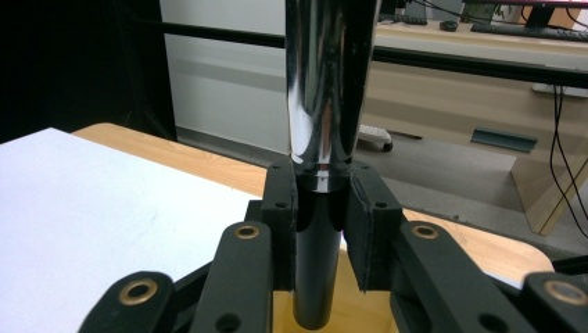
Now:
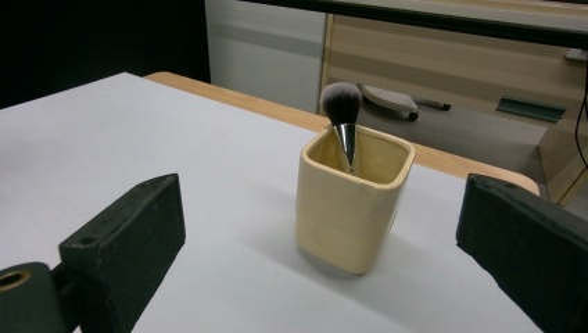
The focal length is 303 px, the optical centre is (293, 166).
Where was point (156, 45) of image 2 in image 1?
[111, 85]
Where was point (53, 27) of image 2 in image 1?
out of view
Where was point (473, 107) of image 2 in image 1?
[447, 139]
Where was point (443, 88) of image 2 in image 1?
[416, 120]
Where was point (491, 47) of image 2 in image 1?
[460, 80]
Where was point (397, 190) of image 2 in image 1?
out of view
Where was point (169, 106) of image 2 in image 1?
[97, 173]
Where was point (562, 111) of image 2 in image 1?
[534, 142]
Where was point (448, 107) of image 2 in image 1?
[421, 137]
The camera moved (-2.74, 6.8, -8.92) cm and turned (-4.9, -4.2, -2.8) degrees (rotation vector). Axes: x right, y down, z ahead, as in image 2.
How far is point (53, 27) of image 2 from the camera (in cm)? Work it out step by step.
Match in image 1: out of view, so can't triangulate
Depth by eye ~ 105.4 cm
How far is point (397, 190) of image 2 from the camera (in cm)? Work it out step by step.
Match in image 1: out of view, so can't triangulate
Depth by eye ~ 21.3 cm
